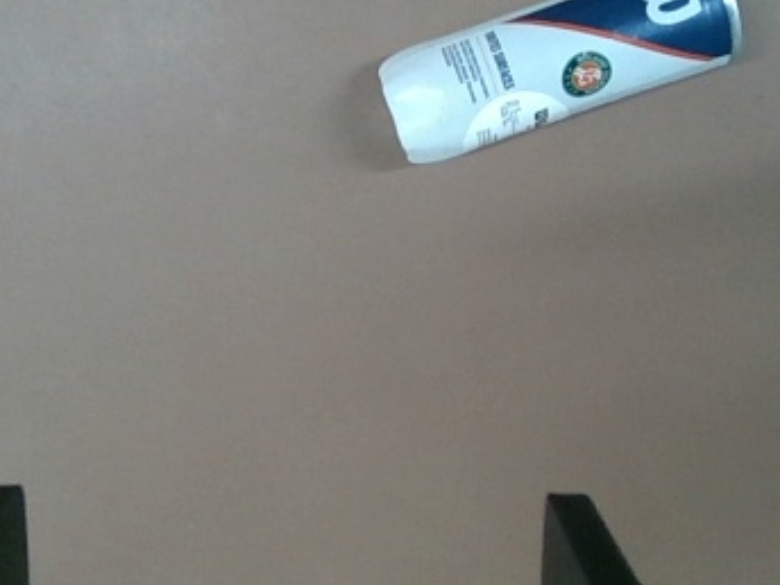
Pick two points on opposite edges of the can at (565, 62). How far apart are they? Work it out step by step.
Actual size: about 6.9 cm
Edge pixels: (545, 3), (582, 110)
Size in pixels = sqrt((582 - 545)^2 + (110 - 3)^2) = 113 px
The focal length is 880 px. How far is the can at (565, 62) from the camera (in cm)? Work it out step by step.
Distance from the camera = focal length * actual size / size in pixels = 880 * 6.9 / 113 = 53.7 cm
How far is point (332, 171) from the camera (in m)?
0.617
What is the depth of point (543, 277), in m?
0.621
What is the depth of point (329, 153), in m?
0.614
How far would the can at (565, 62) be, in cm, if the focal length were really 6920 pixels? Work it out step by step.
Distance from the camera = focal length * actual size / size in pixels = 6920 * 6.9 / 113 = 422.5 cm
